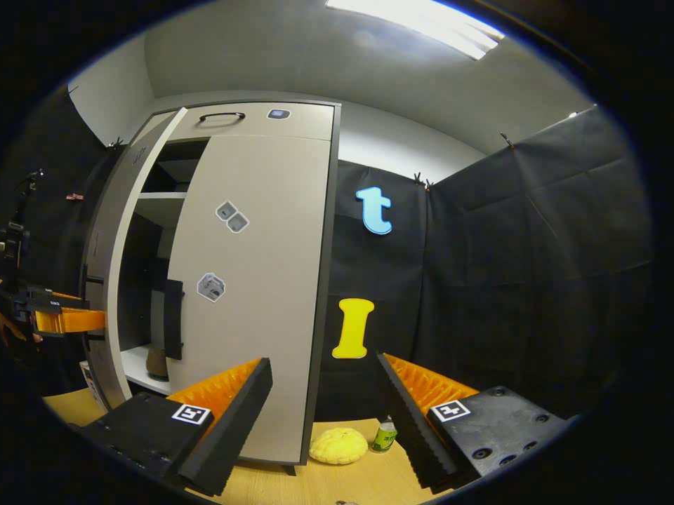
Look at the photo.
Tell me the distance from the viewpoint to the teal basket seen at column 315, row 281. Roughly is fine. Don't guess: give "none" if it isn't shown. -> none
Which is farther from the spot the photo was taken from, the point at column 382, row 341 or the point at column 184, row 124? -> The point at column 382, row 341.
Find how much deeper the point at column 405, row 145 is than the point at column 370, row 184 in this image. Roughly is fine. -> 29 cm.
Where in the image do you see the pale grey shoe cabinet, and how far from the camera (in centimetres)? Don't guess: give "none" if it isn't shown. -> column 261, row 280, 32 cm
